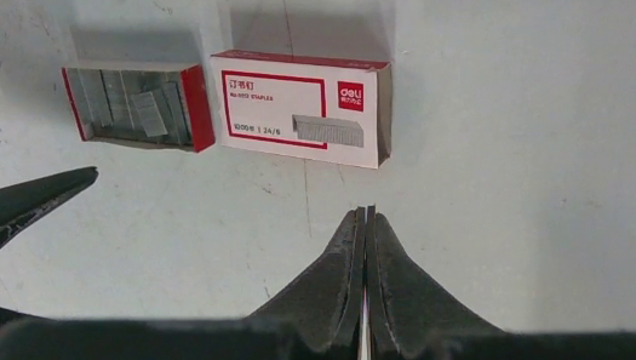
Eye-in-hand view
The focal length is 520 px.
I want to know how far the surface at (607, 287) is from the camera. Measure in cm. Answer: 18 cm.
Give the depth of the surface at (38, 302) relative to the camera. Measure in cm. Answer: 36 cm.
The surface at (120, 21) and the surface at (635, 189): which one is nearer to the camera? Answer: The surface at (635, 189).
